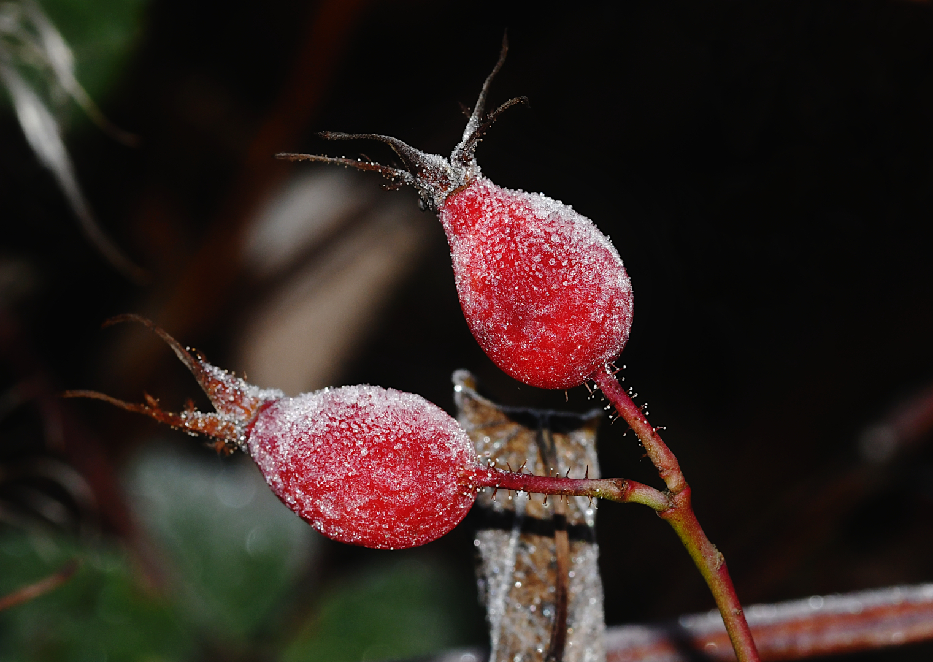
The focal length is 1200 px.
### What distance is the dried calyx tip at (x=422, y=163) from the camera at? No need to be exact.
10 centimetres

### What's the z-distance of the green stem segment at (x=571, y=488) from the camera? No need to be exact.
9 centimetres

### Quick one: depth of the point at (x=464, y=203)? No need to be exact.
10 centimetres

### How far off is the point at (x=548, y=450) from whoever took this picture? No need to be exact.
11 centimetres

### I need the actual distance from the green stem segment at (x=571, y=488) to the dried calyx tip at (x=422, y=163), not the on-screen one. No need to be exact.
3 centimetres

### How far would I have to move to get from the point at (x=559, y=251) to the point at (x=468, y=191) in a straight line? No need to be exact.
1 centimetre

